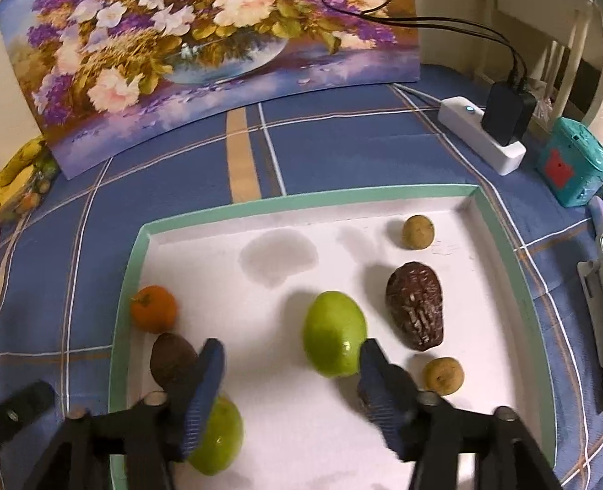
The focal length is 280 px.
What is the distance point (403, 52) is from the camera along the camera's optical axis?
0.326 meters

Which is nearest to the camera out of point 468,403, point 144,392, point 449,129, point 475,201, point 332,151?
point 468,403

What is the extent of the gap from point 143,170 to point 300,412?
31.7 centimetres

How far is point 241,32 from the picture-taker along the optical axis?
0.279 metres

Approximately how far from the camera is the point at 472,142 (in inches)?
10.59

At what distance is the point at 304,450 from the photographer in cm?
13.8

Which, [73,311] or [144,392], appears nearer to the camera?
[144,392]

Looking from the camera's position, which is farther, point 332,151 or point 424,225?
point 332,151

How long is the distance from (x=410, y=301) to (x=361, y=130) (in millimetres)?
211

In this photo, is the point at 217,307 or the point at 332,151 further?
the point at 332,151

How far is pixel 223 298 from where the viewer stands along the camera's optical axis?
199mm

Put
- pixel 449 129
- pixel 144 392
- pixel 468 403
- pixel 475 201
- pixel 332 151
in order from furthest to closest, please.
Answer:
pixel 449 129 > pixel 332 151 > pixel 475 201 > pixel 144 392 > pixel 468 403

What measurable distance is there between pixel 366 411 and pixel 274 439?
0.060 metres

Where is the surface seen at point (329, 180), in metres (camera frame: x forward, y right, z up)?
(0.249, 0.025, 0.058)

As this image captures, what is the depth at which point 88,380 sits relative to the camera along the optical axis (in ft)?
0.556

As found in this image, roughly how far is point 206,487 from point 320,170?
0.274 m

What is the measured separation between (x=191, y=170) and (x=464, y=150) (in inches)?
12.05

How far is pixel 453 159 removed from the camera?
0.859 feet

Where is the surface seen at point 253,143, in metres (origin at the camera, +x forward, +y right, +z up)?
(0.291, -0.051, 0.112)

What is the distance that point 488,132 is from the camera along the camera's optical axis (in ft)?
0.802

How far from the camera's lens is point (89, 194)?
0.299 meters

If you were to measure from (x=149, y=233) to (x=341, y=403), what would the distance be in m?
0.200

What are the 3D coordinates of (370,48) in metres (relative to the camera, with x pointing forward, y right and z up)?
(0.320, 0.100, 0.280)
